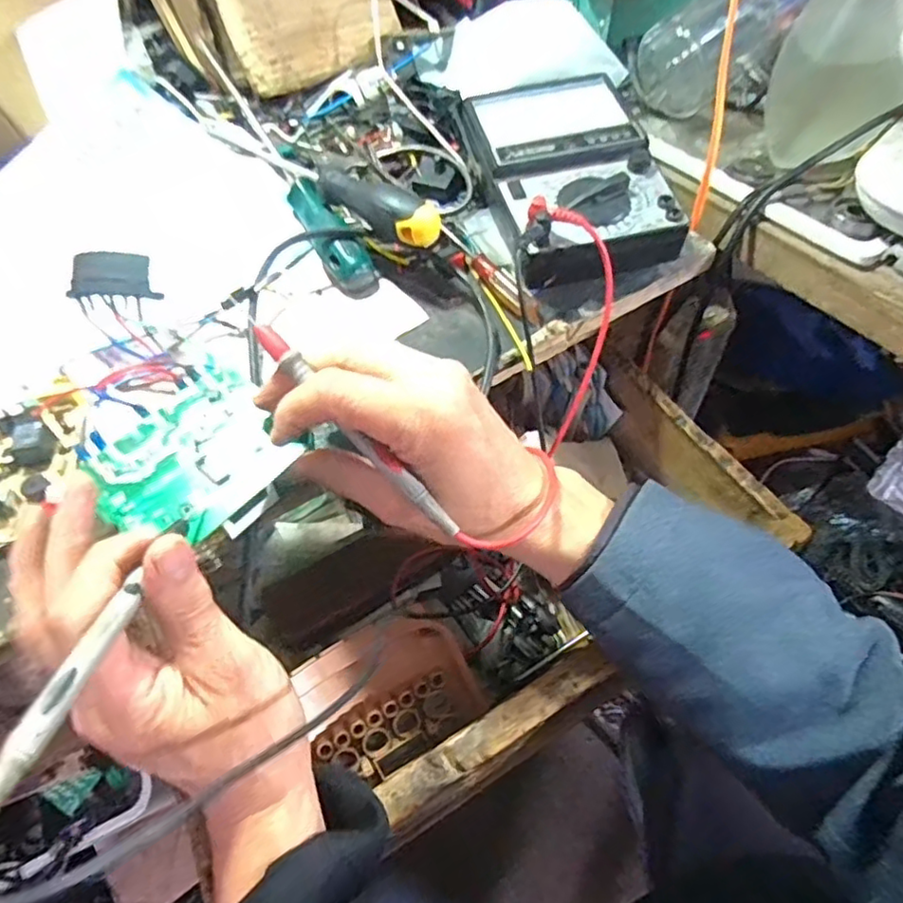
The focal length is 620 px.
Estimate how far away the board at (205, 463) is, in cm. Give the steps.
Opposite edges: (104, 521), (301, 444)
Physical span ≈ 10.5 cm
Apparent span = sqrt((301 - 104)^2 + (521 - 444)^2) = 212 px
Distance from the camera = focal length * physical span / apparent span = 620 * 10.5 / 212 = 30.7 cm
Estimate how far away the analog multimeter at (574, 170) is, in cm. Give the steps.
Opposite edges: (531, 86), (598, 278)
Physical span ≈ 14.1 cm
Apparent span = sqrt((598 - 531)^2 + (278 - 86)^2) = 203 px
Distance from the camera = focal length * physical span / apparent span = 620 * 14.1 / 203 = 43.1 cm
